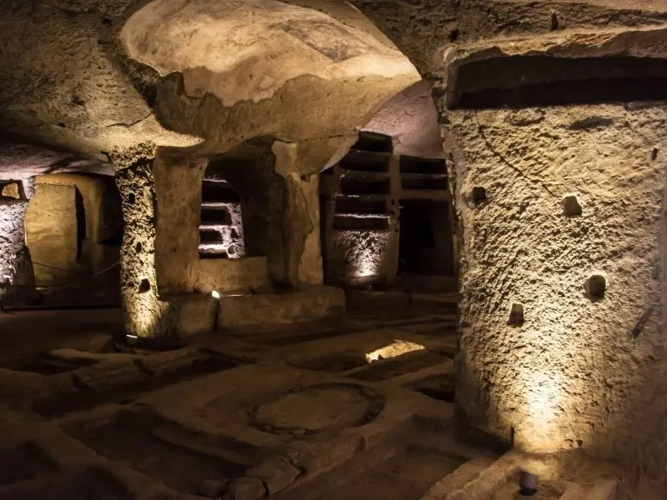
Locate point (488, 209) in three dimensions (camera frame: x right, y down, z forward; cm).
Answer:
(88, -23, 330)

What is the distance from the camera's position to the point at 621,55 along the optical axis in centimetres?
289

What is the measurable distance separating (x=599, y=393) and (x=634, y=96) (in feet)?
4.95

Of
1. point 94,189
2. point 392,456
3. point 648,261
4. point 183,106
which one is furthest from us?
point 94,189

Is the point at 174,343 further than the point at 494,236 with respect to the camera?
Yes

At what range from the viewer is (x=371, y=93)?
20.4 ft

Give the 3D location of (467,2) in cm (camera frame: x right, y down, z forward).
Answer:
(71, -131, 308)

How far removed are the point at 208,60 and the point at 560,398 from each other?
154 inches

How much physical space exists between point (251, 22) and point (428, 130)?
629 cm

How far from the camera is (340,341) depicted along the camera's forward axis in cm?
628

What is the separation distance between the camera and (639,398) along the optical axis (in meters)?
2.86

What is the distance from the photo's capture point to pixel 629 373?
2.88 metres

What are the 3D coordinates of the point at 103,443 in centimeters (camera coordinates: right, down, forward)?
(-146, 123, 373)

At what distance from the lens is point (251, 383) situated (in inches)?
184

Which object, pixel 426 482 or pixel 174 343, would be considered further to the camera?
pixel 174 343

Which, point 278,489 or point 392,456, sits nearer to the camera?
point 278,489

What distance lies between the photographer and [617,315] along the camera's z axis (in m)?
2.90

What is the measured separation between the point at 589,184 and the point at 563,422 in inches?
49.7

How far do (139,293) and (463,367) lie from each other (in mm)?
4150

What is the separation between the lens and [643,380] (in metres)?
2.85

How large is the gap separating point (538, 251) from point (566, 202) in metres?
0.29

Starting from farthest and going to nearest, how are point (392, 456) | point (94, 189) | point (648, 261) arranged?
point (94, 189) > point (392, 456) > point (648, 261)

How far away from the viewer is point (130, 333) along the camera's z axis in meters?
6.57
